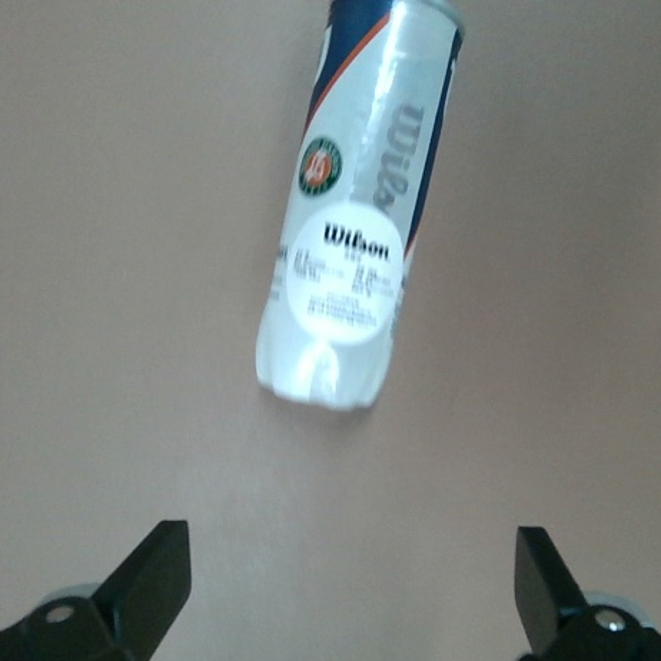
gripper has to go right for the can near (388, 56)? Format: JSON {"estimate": true}
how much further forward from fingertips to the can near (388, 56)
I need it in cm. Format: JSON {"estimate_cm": 12.2}
